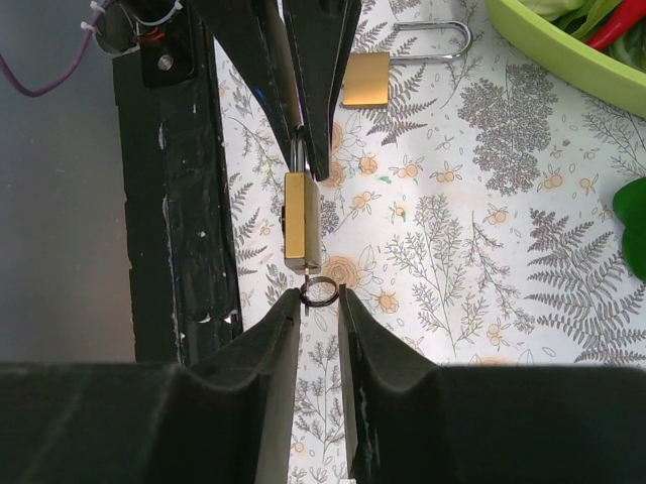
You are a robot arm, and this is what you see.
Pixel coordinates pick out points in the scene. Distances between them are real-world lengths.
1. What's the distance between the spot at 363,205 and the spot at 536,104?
190 millimetres
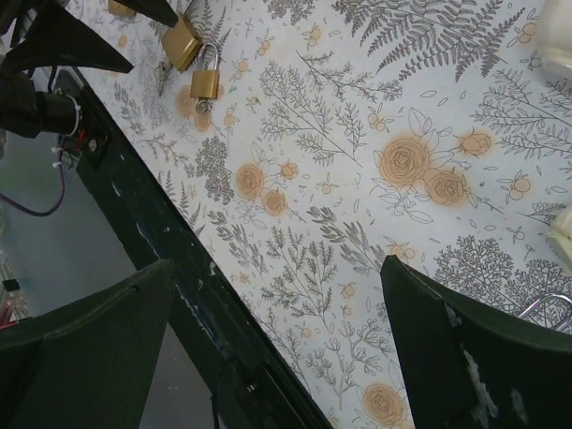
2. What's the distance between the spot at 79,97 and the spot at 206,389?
502 millimetres
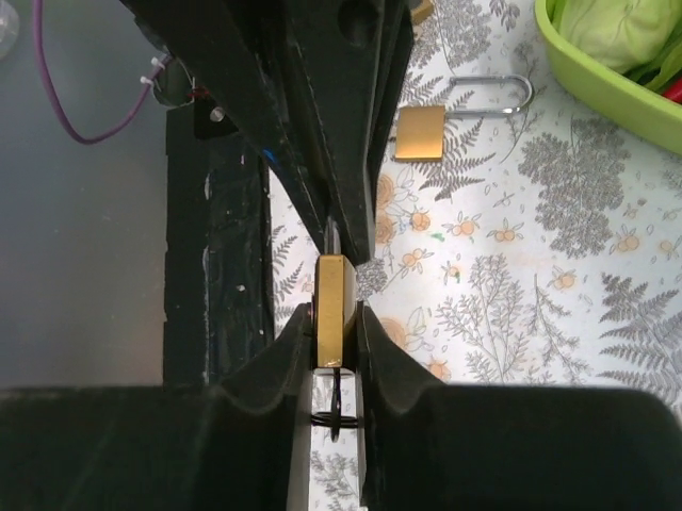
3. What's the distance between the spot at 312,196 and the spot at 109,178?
510 millimetres
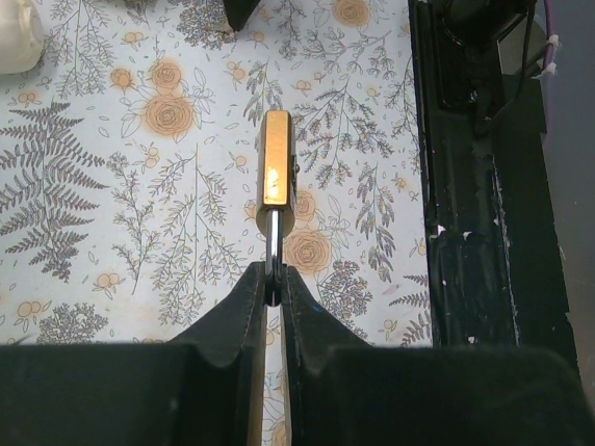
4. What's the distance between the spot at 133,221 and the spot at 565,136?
430 millimetres
